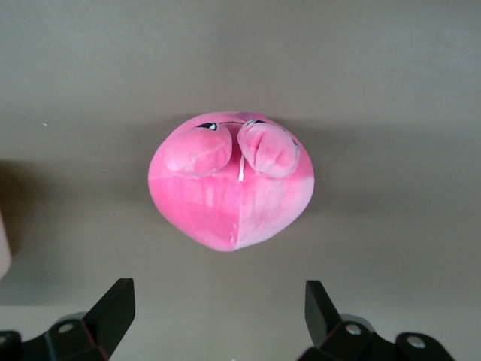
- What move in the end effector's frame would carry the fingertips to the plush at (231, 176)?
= 0.2 cm right, 5.3 cm up, 10.4 cm forward.
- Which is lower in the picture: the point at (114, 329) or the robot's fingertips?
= The point at (114, 329).
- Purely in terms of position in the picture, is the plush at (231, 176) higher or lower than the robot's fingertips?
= Higher.
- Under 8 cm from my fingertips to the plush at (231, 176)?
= No.
